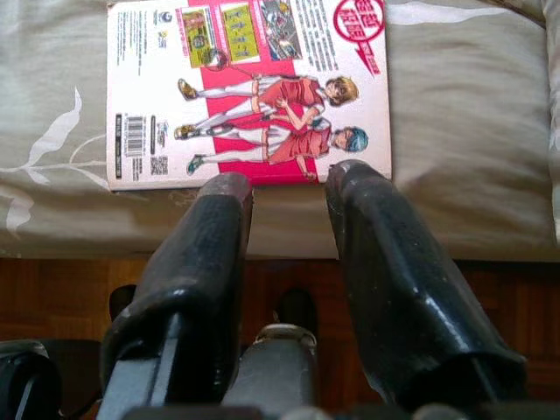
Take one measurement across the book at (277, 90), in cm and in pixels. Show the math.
Actual size ≈ 21.6 cm
Opposite edges: (108, 96), (387, 87)
Apparent size = sqrt((387 - 108)^2 + (96 - 87)^2) = 279 px
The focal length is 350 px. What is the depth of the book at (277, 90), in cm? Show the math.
Depth = focal length * actual size / apparent size = 350 * 21.6 / 279 = 27.1 cm
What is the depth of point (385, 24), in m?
0.258
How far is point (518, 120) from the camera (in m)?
0.242
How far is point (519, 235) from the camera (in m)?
0.265
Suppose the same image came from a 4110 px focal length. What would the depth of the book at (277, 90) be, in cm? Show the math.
Depth = focal length * actual size / apparent size = 4110 * 21.6 / 279 = 318.2 cm
